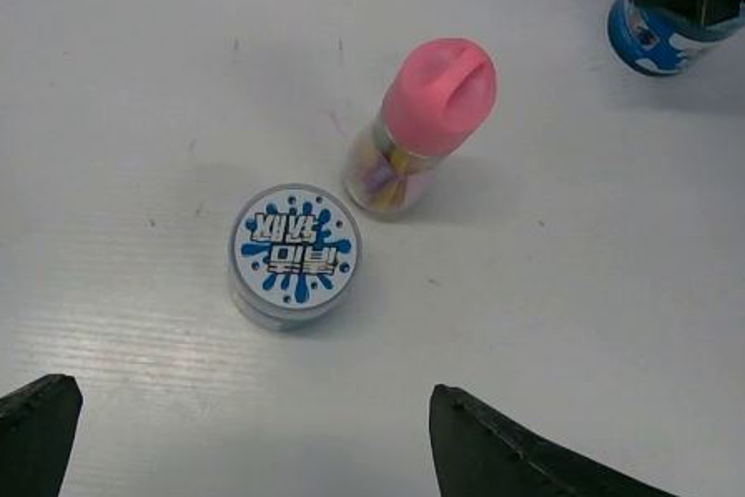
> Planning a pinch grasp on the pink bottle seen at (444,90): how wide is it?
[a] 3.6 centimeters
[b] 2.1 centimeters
[a] 3.6 centimeters
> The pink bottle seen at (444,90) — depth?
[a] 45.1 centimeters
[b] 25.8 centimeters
[b] 25.8 centimeters
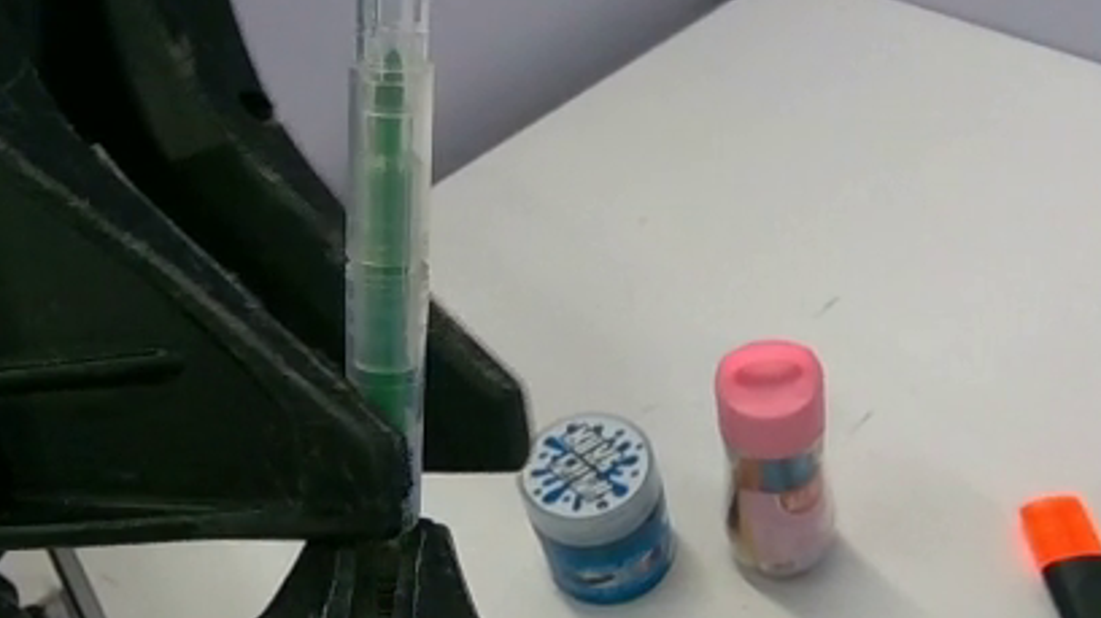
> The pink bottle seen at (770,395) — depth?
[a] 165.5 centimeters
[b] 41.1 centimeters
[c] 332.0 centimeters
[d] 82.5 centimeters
[b] 41.1 centimeters
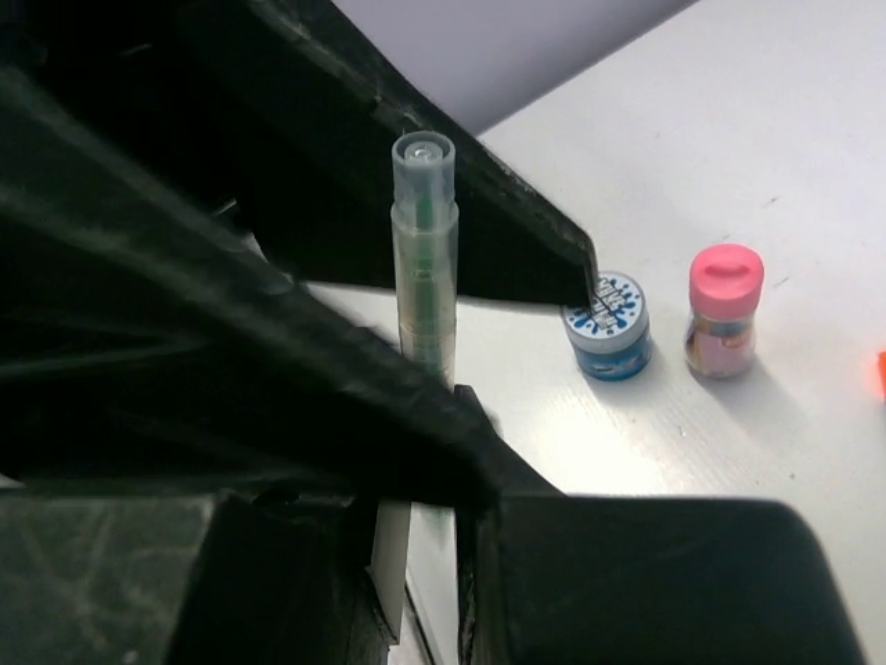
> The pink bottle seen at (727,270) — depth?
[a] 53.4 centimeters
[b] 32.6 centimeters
[b] 32.6 centimeters
